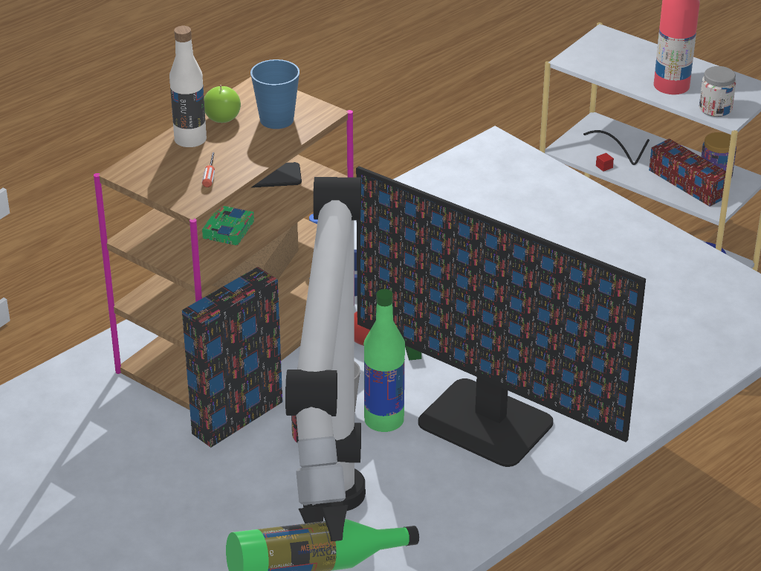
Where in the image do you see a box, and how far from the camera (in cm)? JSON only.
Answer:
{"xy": [228, 225], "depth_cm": 347.7}

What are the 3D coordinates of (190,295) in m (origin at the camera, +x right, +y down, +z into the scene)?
(-0.366, 0.019, 3.592)

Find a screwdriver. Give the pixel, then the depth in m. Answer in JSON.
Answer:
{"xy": [209, 174], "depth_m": 3.351}

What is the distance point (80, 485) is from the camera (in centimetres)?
341.2

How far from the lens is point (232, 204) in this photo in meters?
3.571

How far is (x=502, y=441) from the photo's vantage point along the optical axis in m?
3.495

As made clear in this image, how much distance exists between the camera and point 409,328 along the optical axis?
11.588 ft

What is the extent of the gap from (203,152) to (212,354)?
14.82 inches

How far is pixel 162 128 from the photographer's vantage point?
5.877 metres

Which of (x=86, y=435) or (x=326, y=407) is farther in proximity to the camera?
(x=86, y=435)

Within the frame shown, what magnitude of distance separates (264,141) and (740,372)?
104.3cm

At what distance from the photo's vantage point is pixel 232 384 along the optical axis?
3.457 meters

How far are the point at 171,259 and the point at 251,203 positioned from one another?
0.747ft

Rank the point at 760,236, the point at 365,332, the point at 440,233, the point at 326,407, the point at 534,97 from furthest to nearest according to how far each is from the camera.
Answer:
the point at 534,97
the point at 760,236
the point at 365,332
the point at 440,233
the point at 326,407

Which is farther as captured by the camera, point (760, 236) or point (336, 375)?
point (760, 236)

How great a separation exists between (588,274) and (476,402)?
46.1cm

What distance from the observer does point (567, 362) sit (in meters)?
3.330

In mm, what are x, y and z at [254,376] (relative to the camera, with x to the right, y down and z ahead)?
(-236, 171, 3494)

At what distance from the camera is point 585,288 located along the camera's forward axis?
3.212 meters
